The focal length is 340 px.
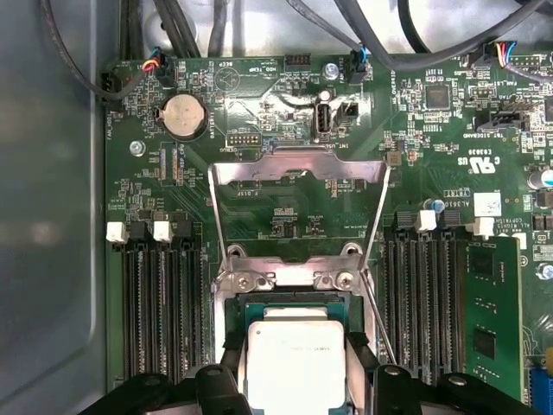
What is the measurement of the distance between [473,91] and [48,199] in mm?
194

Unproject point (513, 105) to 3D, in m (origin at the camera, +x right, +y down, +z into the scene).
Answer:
(0.115, -0.051, 0.163)

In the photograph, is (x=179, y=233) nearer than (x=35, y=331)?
No

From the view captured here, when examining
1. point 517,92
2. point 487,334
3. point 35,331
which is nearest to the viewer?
point 35,331

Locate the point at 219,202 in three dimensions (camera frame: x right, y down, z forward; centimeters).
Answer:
(-2.6, -0.4, 16.2)

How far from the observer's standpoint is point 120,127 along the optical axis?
16.6cm

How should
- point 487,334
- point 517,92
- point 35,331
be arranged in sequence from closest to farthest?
1. point 35,331
2. point 487,334
3. point 517,92

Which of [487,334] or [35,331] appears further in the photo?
[487,334]

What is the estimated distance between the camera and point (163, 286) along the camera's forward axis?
161 millimetres

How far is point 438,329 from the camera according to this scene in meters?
0.159

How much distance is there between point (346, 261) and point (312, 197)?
0.111 ft

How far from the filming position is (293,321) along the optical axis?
0.152m

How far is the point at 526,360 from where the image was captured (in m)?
0.162

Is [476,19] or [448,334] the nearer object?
[448,334]

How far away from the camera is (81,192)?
150 millimetres

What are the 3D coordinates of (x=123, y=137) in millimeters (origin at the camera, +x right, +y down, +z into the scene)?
(-73, -36, 166)

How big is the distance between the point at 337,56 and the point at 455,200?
0.295 ft

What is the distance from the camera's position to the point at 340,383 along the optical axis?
0.496 ft

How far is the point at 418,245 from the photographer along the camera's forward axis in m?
0.159

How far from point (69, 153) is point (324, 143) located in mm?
112

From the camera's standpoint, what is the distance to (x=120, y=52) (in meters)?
0.179

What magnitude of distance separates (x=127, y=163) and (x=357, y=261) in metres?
0.119

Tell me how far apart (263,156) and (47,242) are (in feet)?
0.311
